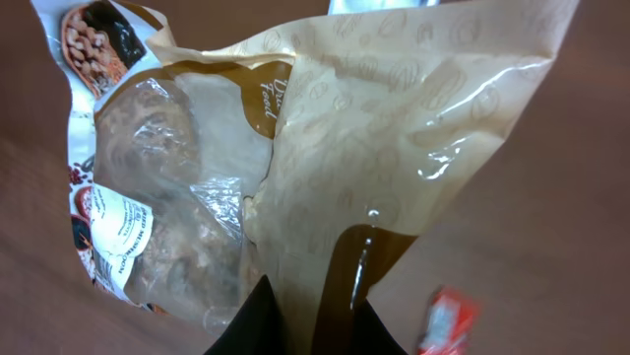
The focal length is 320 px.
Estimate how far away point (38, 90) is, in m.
0.31
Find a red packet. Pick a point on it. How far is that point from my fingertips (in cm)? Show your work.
Where the fingertips would meet: pixel (311, 293), depth ≈ 9.5 cm
Red packet: pixel (454, 314), depth ≈ 25.1 cm
Ahead = object depth − fingertip depth = 25.1 − 9.5 = 15.6 cm
Right of the fingertips ≈ 11.3 cm
Down from the fingertips ≈ 7.4 cm
Straight-line distance = √(ahead² + right² + down²) = √(15.6² + 11.3² + 7.4²) = 20.6 cm
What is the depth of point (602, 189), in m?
0.28
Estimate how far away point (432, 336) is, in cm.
24.6
